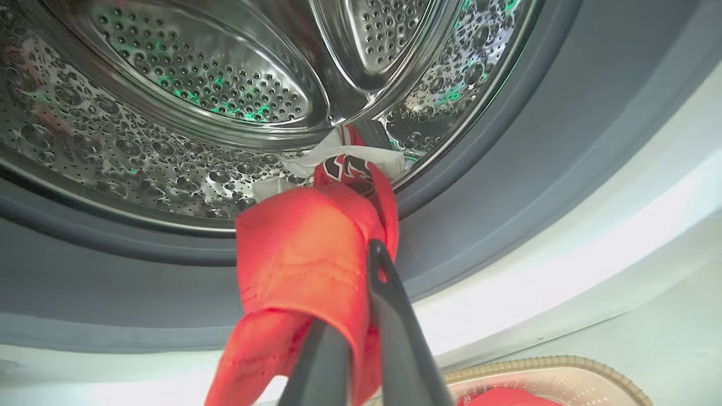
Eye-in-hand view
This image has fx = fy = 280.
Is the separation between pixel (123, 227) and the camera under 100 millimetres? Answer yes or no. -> no
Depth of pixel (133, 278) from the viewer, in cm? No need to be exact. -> 15
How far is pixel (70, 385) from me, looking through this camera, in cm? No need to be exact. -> 17
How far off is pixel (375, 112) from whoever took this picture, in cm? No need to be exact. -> 43
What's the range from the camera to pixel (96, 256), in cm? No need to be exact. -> 15
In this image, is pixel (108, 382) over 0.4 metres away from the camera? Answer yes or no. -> no
